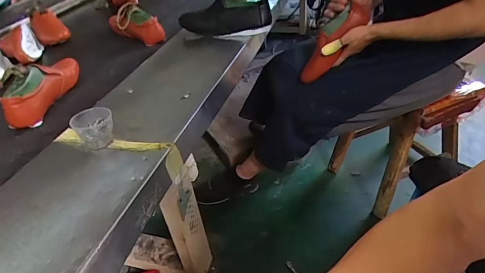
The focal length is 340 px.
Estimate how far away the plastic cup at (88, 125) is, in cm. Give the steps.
Endpoints: (69, 125), (112, 125)
Real size ≈ 7.4 cm
Apparent size = 112 - 69 = 43 px
Distance = focal length * real size / apparent size = 340 * 7.4 / 43 = 58.5 cm
